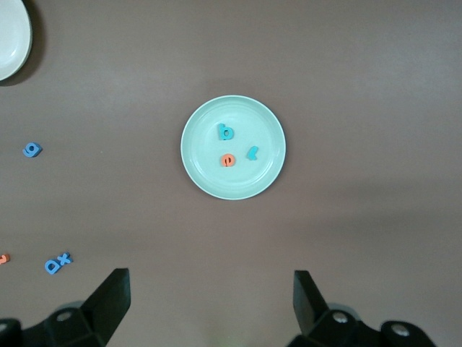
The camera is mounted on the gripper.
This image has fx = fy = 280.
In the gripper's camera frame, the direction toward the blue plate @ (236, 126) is up.
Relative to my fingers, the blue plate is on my right.
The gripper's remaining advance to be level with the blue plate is 39 centimetres.
